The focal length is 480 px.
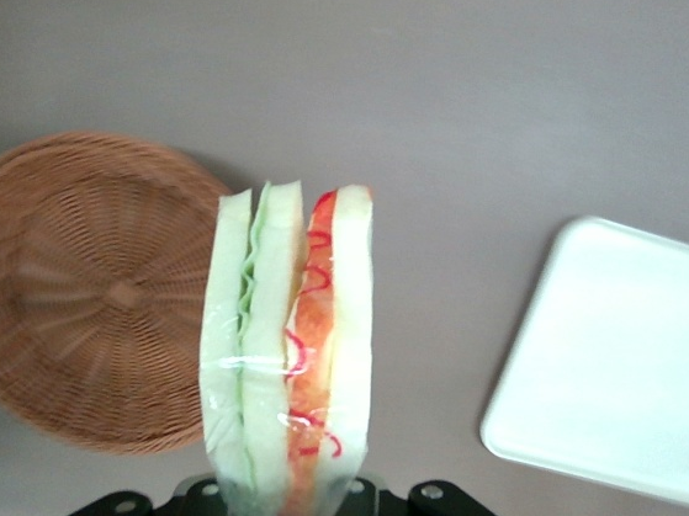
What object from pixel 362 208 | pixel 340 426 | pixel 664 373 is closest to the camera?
pixel 340 426

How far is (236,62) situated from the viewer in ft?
1.350

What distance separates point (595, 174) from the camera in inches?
17.02

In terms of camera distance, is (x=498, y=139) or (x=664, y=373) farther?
(x=664, y=373)

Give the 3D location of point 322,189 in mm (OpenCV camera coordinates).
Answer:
(-20, -63, 437)

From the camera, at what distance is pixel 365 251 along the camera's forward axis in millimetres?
134

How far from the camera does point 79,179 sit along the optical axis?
1.365ft

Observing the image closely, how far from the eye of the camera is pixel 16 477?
1.661 feet

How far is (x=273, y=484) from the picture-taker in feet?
0.355

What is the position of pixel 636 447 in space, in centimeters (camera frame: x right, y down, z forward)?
(31.0, 20.1, 49.7)

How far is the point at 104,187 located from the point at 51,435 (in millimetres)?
231

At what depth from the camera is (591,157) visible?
42.9 centimetres

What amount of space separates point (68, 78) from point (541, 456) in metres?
0.583

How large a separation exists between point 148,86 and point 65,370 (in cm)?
27.8

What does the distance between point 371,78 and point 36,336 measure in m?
0.393

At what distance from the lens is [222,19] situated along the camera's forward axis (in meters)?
0.404

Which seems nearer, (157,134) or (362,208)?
(362,208)

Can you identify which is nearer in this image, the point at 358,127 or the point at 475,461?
the point at 358,127

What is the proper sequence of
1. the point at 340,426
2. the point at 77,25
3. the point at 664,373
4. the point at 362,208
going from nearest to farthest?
the point at 340,426, the point at 362,208, the point at 77,25, the point at 664,373

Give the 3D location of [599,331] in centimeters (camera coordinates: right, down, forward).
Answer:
(25.1, 7.3, 46.4)

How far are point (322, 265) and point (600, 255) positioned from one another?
40.2 cm

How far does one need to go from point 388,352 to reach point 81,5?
1.341 feet

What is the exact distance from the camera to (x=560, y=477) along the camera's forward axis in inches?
19.93
